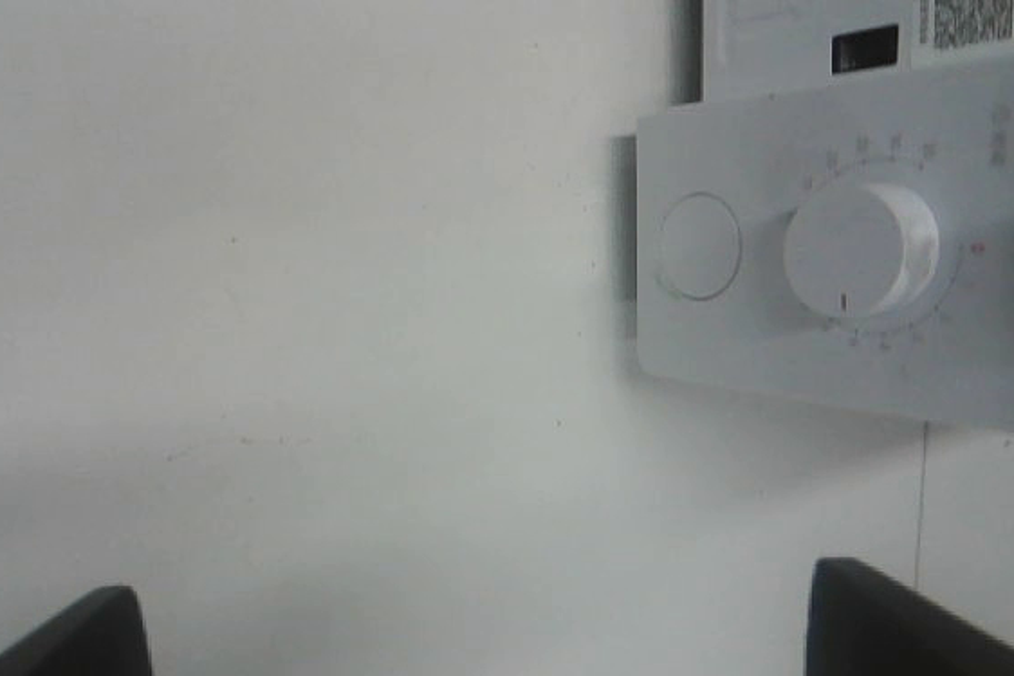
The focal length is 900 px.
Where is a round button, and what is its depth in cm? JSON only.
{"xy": [700, 244], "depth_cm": 30.6}
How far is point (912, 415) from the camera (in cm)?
25.2
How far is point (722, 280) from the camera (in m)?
0.300
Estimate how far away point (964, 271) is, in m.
0.234
